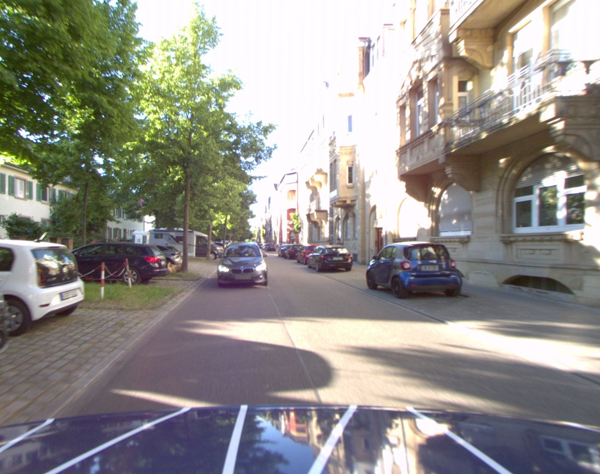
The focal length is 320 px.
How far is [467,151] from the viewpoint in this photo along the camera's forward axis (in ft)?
33.7

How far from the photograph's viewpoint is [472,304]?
906 cm

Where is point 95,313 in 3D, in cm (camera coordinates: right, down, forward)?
(-456, 171, 643)

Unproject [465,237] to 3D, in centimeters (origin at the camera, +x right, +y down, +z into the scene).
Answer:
(561, 5, 1263)

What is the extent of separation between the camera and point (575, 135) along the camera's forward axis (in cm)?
773

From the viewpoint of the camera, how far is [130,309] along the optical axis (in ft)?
23.0

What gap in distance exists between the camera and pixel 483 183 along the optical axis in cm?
1134

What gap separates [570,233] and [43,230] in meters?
23.8

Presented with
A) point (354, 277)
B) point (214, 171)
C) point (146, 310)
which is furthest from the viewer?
point (354, 277)

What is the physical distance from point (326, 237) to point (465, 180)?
69.6 feet

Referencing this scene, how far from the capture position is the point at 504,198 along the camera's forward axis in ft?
34.9

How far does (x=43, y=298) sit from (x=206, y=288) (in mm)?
7315

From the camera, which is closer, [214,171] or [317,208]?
[214,171]

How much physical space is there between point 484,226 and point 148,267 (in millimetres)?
10976

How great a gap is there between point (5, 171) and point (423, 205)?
82.3 ft

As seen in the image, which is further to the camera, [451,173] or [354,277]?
[354,277]

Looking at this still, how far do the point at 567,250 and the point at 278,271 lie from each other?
13070 mm

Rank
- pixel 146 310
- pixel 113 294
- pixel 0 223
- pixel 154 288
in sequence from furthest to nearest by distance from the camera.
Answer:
pixel 0 223 > pixel 154 288 > pixel 113 294 > pixel 146 310

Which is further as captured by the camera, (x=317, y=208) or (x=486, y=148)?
(x=317, y=208)

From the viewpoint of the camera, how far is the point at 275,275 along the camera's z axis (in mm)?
16683

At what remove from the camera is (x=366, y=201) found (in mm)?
22108

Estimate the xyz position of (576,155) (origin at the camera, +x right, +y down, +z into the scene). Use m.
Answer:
(5.49, -1.64, 7.77)

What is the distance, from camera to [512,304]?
9.33 metres
